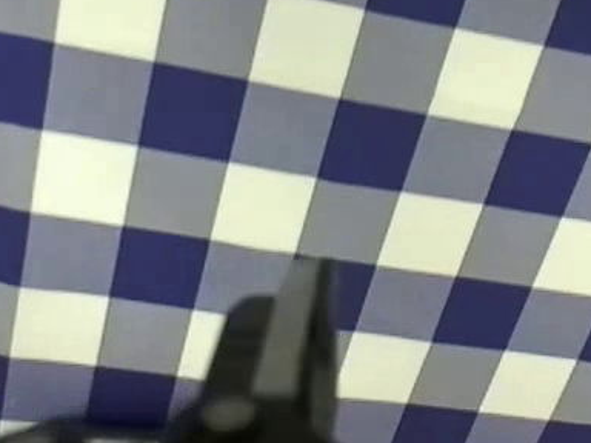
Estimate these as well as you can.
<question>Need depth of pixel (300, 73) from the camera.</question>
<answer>48.3 centimetres</answer>
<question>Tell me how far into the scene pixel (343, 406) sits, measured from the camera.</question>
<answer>59.1 centimetres</answer>
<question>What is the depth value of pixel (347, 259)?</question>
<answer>53.8 centimetres</answer>
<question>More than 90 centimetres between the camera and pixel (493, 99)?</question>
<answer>nope</answer>
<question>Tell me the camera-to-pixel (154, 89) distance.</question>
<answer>48.5 centimetres</answer>
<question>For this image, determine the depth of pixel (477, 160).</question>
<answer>51.0 centimetres</answer>
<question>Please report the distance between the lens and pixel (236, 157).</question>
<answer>50.6 centimetres</answer>
